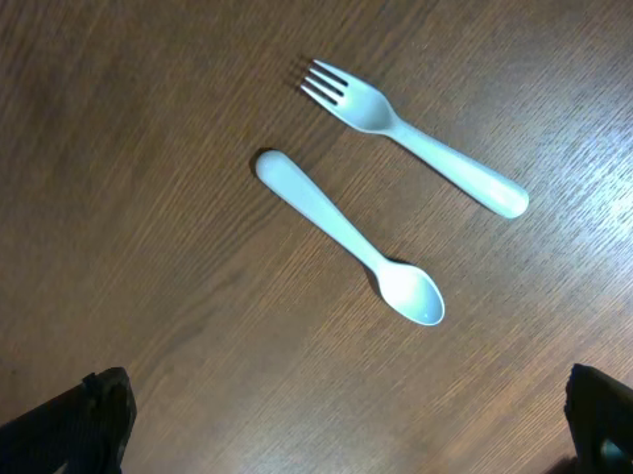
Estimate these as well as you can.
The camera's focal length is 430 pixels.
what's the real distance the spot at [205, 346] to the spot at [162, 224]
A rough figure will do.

Straight line: 4 inches.

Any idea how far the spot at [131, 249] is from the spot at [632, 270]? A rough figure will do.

Close to 14 inches.

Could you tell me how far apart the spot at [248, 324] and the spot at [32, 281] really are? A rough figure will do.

roughly 6 inches

